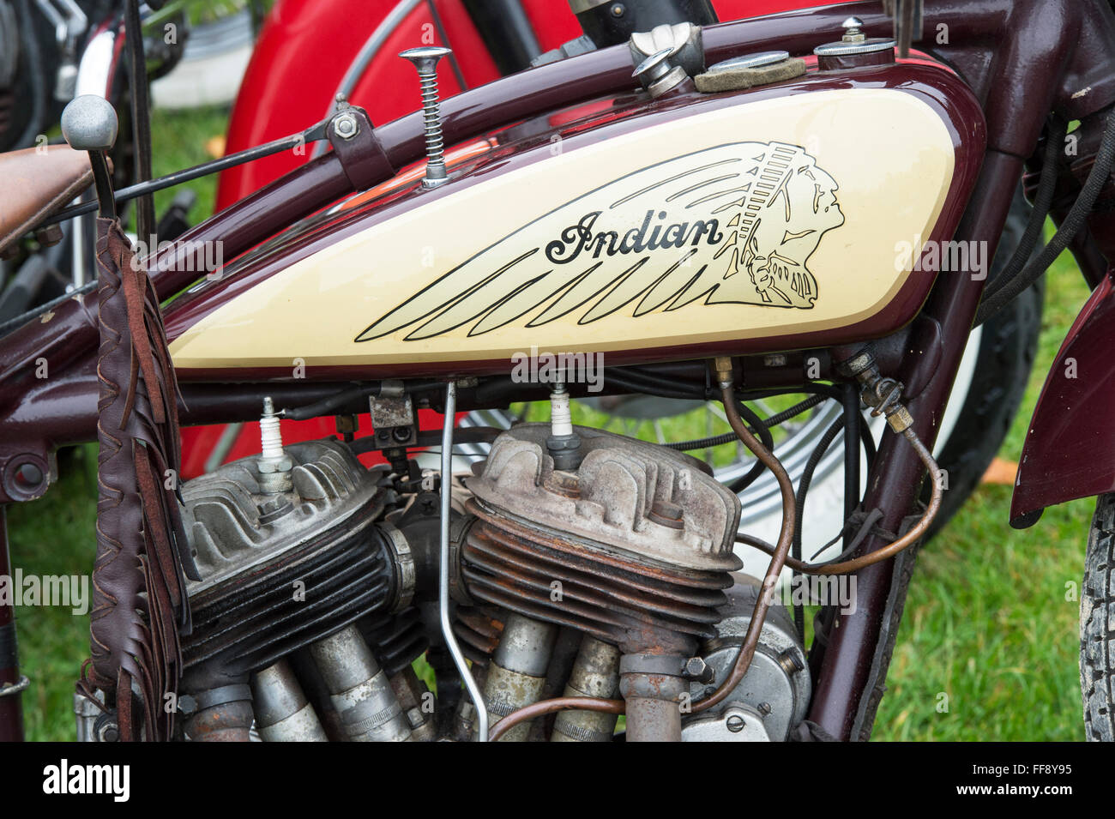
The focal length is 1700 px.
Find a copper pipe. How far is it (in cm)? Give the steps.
Position in the image: (761, 602)
Opposite edges: (497, 739), (777, 461)
Apparent size = √((777 − 497)² + (739 − 461)²) = 395 px
Real size ≈ 27.2 cm
Depth = focal length × real size ÷ apparent size = 1700 × 27.2 ÷ 395 = 117.1 cm
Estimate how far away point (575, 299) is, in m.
1.115
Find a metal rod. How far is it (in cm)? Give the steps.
Position in the image: (444, 572)
Opposite edges: (447, 384), (478, 739)
Apparent size = √((478 − 447)² + (739 − 384)²) = 356 px
Real size ≈ 24.4 cm
Depth = focal length × real size ÷ apparent size = 1700 × 24.4 ÷ 356 = 116.5 cm
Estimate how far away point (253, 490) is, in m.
1.192
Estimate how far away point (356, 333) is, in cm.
112.2
